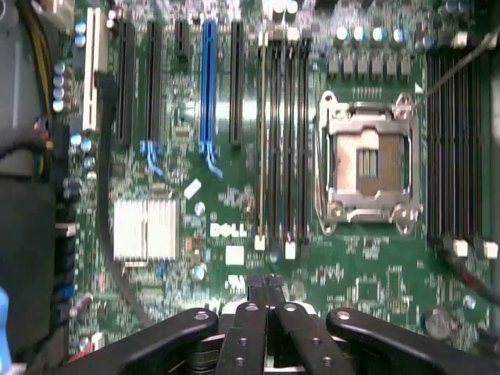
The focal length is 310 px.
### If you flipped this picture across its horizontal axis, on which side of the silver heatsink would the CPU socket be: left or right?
Right

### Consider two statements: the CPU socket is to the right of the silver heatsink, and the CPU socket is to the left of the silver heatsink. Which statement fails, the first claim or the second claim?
The second claim

